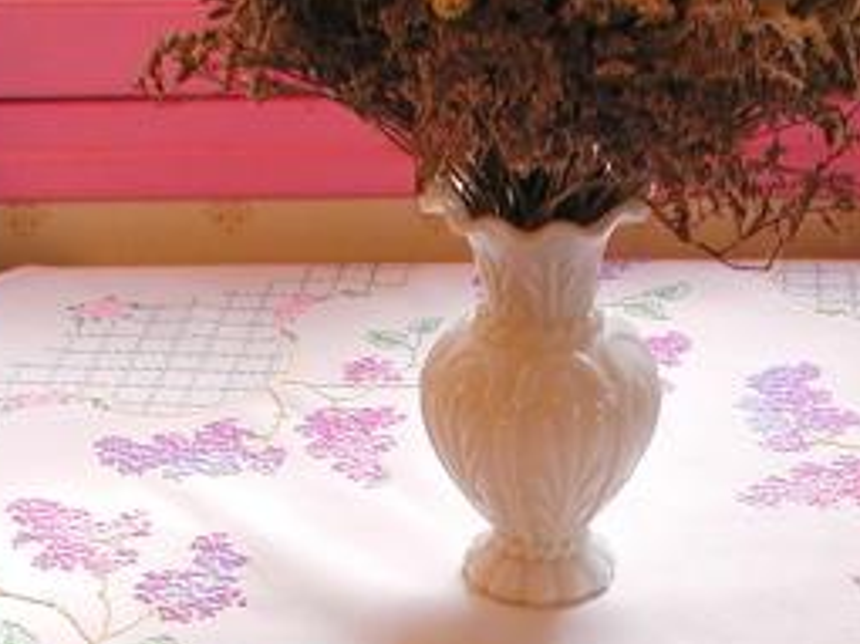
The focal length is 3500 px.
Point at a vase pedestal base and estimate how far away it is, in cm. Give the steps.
Position in the image: (537, 571)
Opposite edges: (460, 568), (612, 574)
Size in the image = sqrt((612 - 460)**2 + (574 - 568)**2) = 152 px
Actual size ~ 6.5 cm
Distance from the camera = focal length * actual size / size in the image = 3500 * 6.5 / 152 = 149.7 cm
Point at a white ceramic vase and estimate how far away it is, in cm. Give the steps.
Position in the image: (537, 406)
Opposite edges: (534, 230), (541, 605)
Size in the image = sqrt((541 - 534)**2 + (605 - 230)**2) = 375 px
Actual size ~ 15.5 cm
Distance from the camera = focal length * actual size / size in the image = 3500 * 15.5 / 375 = 144.7 cm
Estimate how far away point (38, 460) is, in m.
1.620
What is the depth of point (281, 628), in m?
1.484
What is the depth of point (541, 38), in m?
1.288
